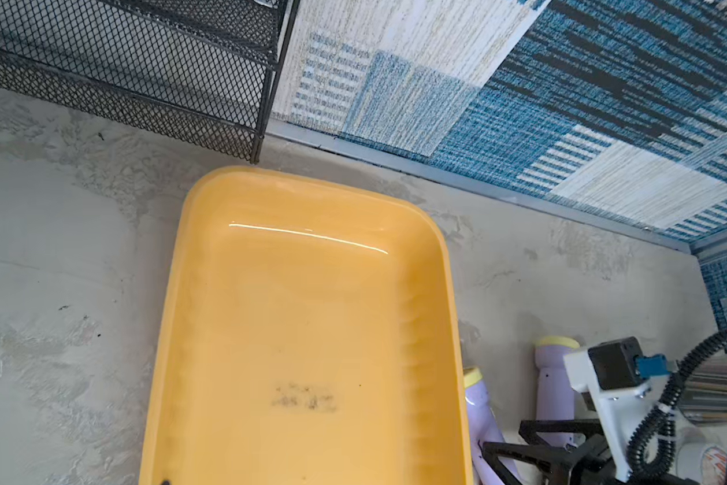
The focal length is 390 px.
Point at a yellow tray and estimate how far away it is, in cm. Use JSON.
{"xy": [308, 431], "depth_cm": 34.8}
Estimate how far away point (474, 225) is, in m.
0.50
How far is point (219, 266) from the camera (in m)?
0.36
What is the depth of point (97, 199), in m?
0.35
